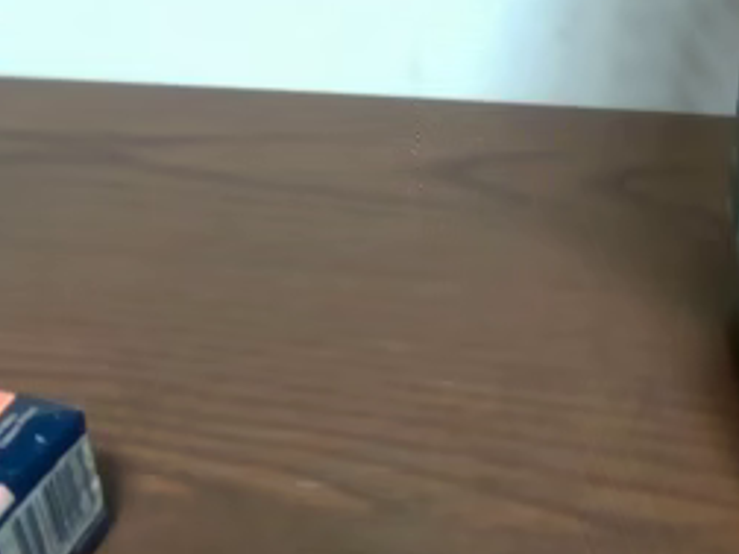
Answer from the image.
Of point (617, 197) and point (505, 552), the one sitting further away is point (617, 197).
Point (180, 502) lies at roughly 0.315m from the camera.
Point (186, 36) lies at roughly 0.610m from the camera.
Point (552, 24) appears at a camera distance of 0.573m.
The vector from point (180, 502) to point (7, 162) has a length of 0.293m.
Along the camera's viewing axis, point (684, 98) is 0.583m out.
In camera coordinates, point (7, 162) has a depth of 0.535m.
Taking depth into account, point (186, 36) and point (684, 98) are 0.310m apart.
